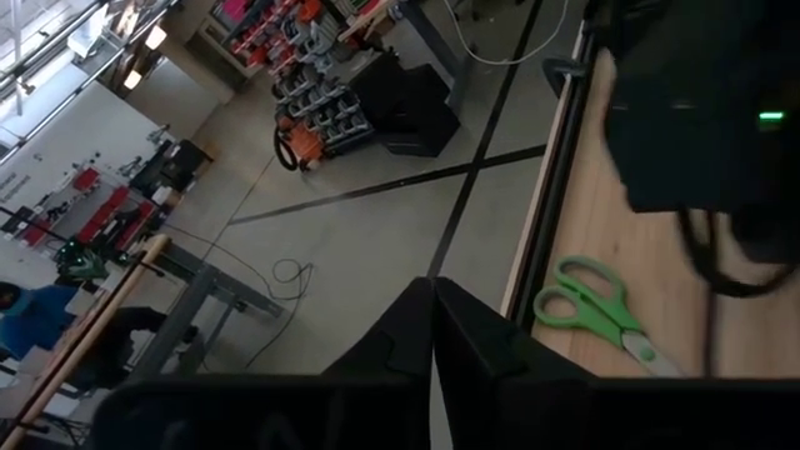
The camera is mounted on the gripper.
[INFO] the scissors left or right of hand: Right.
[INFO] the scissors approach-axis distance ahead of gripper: 8in.
